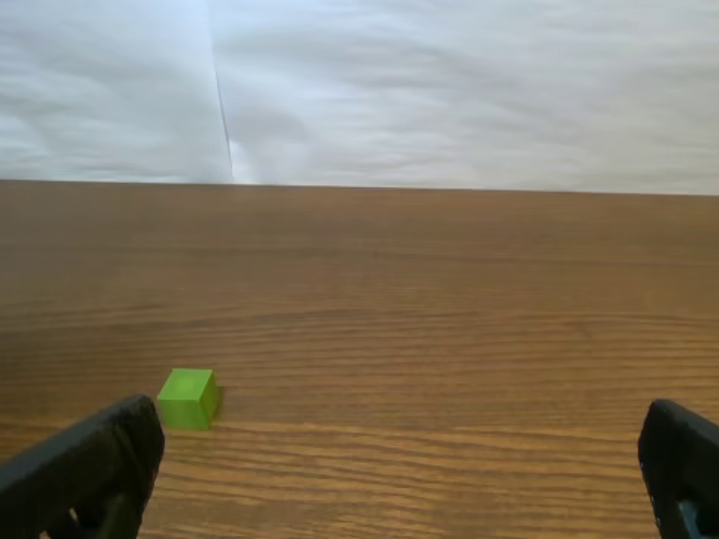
After going 10 centimeters forward, am I still short of the green cube? True or false?

true

Horizontal alignment with the green cube requires moving which way, left or right?

left

